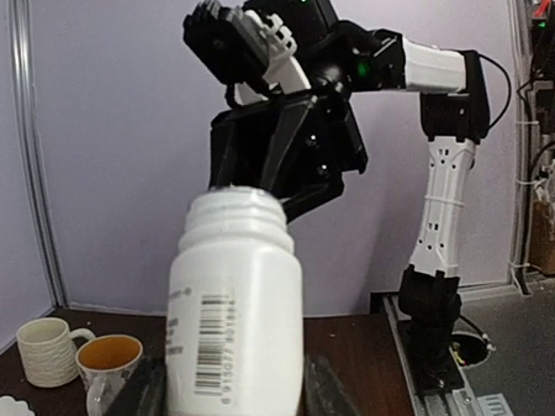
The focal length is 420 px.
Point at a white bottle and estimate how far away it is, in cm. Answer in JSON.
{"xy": [234, 347], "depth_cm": 7.7}
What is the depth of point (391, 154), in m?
0.731
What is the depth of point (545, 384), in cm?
40.2
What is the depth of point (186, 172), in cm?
81.1
